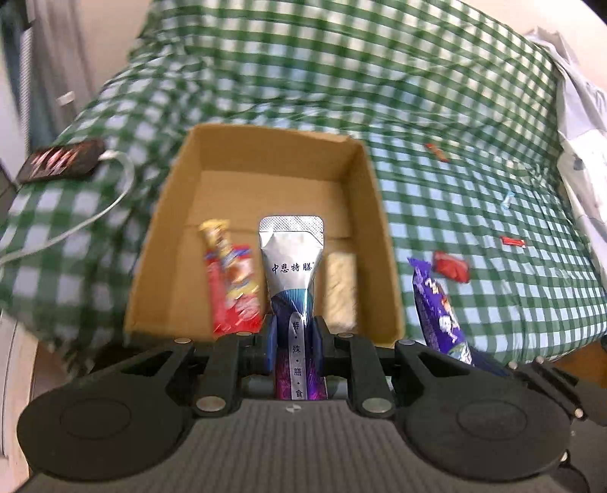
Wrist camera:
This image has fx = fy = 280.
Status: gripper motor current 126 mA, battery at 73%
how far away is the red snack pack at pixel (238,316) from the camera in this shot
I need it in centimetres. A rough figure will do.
34 centimeters

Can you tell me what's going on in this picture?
A black gripper holds a silver-and-purple packet in front of an open cardboard box with snacks in it, on a green and white checked cloth with a phone and a few other small wrapped items around.

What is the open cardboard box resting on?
It is resting on a green and white checked cloth.

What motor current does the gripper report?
126 mA

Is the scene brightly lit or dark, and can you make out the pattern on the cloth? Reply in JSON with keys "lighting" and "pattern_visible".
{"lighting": "bright", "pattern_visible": true}

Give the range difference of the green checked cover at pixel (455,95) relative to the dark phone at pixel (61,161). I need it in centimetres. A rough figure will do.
31 centimeters

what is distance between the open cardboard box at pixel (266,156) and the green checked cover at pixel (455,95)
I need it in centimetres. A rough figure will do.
57 centimeters

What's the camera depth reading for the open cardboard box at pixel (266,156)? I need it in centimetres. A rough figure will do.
46 centimeters

